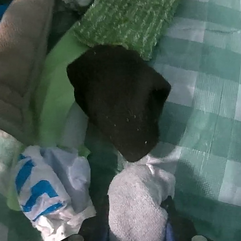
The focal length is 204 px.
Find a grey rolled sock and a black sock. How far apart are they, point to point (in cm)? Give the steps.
Grey rolled sock: pixel (136, 217), depth: about 9.3 cm
Black sock: pixel (120, 95), depth: about 10.7 cm
Gap in the image plane: about 6.2 cm
Depth gap = 10.7 - 9.3 = 1.4 cm
Total distance = sqrt(gap in the image plane^2 + depth gap^2) = sqrt(6.2^2 + 1.4^2) = 6.4 cm
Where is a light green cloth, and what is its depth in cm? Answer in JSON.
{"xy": [57, 76], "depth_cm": 15.8}
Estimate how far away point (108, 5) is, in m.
0.15
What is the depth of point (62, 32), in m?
0.18
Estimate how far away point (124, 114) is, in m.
0.11
